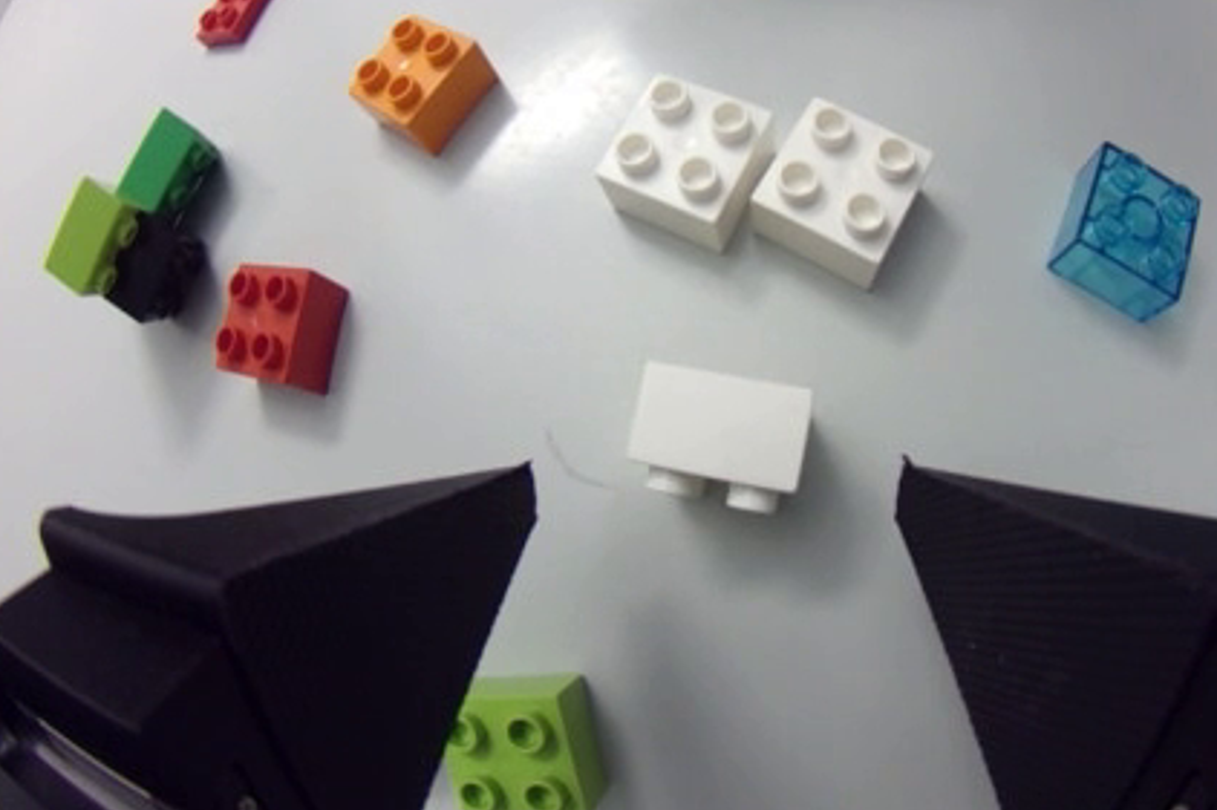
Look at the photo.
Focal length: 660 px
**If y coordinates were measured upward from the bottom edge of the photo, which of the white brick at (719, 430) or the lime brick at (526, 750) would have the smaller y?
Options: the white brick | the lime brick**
the lime brick

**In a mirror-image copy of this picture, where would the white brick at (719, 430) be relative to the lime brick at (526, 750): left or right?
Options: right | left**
left

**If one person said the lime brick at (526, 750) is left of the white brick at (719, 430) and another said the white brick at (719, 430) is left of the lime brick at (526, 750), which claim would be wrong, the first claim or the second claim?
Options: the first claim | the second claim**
the second claim

